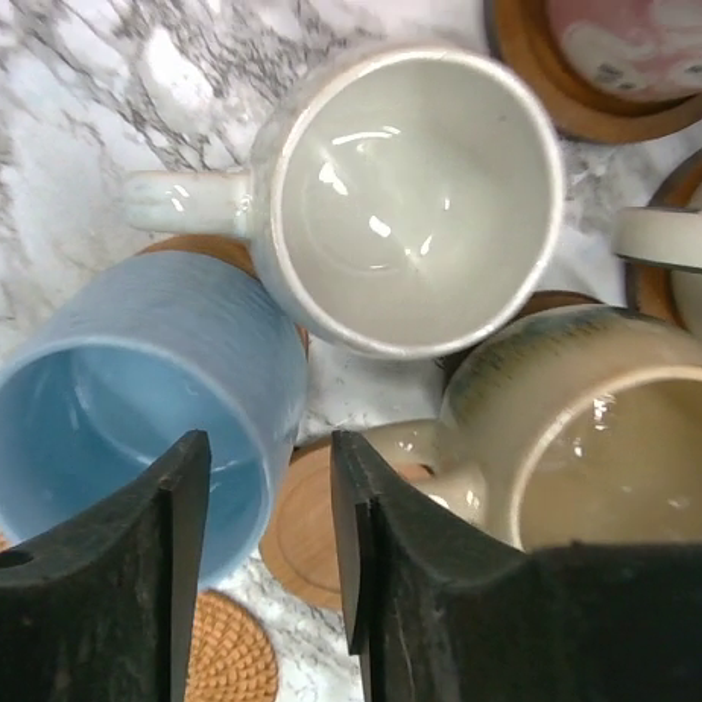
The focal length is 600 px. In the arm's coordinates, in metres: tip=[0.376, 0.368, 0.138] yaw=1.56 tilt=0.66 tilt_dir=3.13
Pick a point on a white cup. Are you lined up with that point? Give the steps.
White cup: at (397, 196)
Going straight down, the gripper lands at: (272, 410)
Offset right in the picture ≈ 0.047 m
Offset up in the picture ≈ 0.064 m
Picture right, in the arm's axes = (cos(yaw), sin(yaw)) = (cos(1.56), sin(1.56)) = (0.011, 1.000)
Picture up, in the arm's axes = (-sin(yaw), cos(yaw)) = (-1.000, 0.011)
Move = offset right · picture right + offset up · picture up = 0.047 · (0.011, 1.000) + 0.064 · (-1.000, 0.011) = (-0.063, 0.048) m
Target = tip + move = (0.376, 0.368) + (-0.063, 0.048) = (0.313, 0.416) m
Distance to move = √((-0.063)² + 0.048²) = 0.079 m
Lined up (within 0.02 m)? 0.079 ≥ 0.02, so no
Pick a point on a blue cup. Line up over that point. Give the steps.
Blue cup: at (175, 342)
Going straight down, the gripper lands at: (272, 410)
Offset right in the picture ≈ -0.025 m
Offset up in the picture ≈ 0.022 m
Picture right, in the arm's axes = (cos(yaw), sin(yaw)) = (cos(1.56), sin(1.56)) = (0.011, 1.000)
Picture up, in the arm's axes = (-sin(yaw), cos(yaw)) = (-1.000, 0.011)
Move = offset right · picture right + offset up · picture up = -0.025 · (0.011, 1.000) + 0.022 · (-1.000, 0.011) = (-0.022, -0.025) m
Target = tip + move = (0.376, 0.368) + (-0.022, -0.025) = (0.354, 0.343) m
Distance to move = √((-0.022)² + (-0.025)²) = 0.033 m
Already lined up (within 0.02 m)? 0.033 ≥ 0.02, so no
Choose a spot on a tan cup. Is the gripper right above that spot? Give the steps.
Tan cup: at (590, 426)
Going straight down, the gripper lands at: (272, 410)
Offset right in the picture ≈ 0.138 m
Offset up in the picture ≈ -0.033 m
Picture right, in the arm's axes = (cos(yaw), sin(yaw)) = (cos(1.56), sin(1.56)) = (0.011, 1.000)
Picture up, in the arm's axes = (-sin(yaw), cos(yaw)) = (-1.000, 0.011)
Move = offset right · picture right + offset up · picture up = 0.138 · (0.011, 1.000) + (-0.033) · (-1.000, 0.011) = (0.035, 0.138) m
Target = tip + move = (0.376, 0.368) + (0.035, 0.138) = (0.411, 0.506) m
Distance to move = √(0.035² + 0.138²) = 0.142 m
Lined up (within 0.02 m)? 0.142 ≥ 0.02, so no
